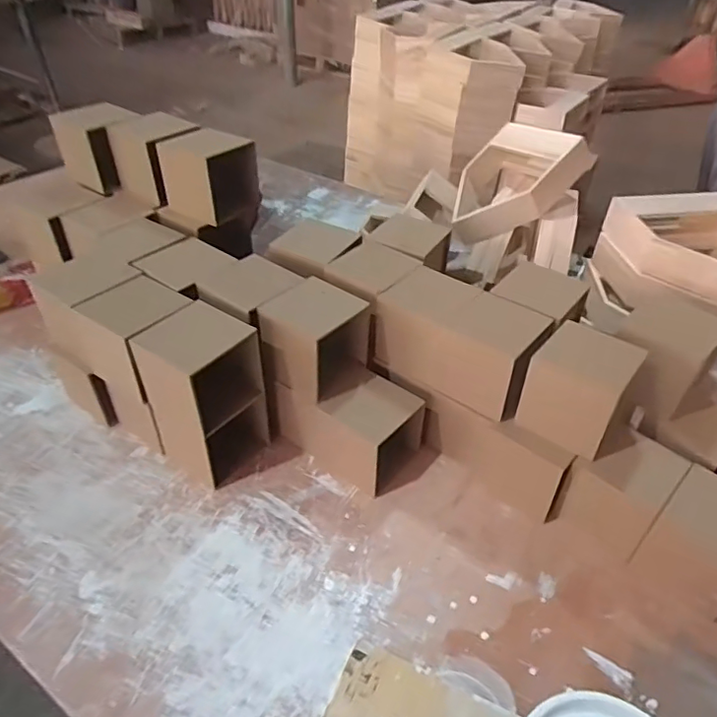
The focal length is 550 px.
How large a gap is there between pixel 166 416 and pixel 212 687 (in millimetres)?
351

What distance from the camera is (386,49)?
173.2 cm

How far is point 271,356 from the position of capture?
768mm

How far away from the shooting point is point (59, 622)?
0.64 m

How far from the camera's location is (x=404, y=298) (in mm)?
773

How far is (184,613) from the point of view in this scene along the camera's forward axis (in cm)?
64.4

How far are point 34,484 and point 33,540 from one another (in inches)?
4.02

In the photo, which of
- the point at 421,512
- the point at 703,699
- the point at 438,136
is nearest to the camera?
the point at 703,699

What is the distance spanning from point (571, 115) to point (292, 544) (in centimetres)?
137.4

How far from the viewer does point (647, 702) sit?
0.57 metres

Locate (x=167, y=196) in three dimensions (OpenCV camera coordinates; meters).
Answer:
(-0.312, -0.266, 0.910)

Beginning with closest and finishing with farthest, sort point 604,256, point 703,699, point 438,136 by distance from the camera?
point 703,699, point 604,256, point 438,136

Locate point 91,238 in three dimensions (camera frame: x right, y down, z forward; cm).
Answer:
(-43.5, -19.4, 90.5)

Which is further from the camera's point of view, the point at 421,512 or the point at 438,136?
the point at 438,136

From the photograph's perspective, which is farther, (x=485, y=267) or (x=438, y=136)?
(x=438, y=136)

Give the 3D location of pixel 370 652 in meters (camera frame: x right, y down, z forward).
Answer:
(0.014, 0.330, 0.609)

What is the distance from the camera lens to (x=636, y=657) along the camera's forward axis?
0.60 metres

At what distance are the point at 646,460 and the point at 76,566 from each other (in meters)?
0.73

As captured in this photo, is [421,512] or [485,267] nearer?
[421,512]

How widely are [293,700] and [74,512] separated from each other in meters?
0.40

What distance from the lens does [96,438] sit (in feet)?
2.81

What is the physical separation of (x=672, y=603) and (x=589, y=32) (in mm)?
1957

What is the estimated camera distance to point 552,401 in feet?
2.30
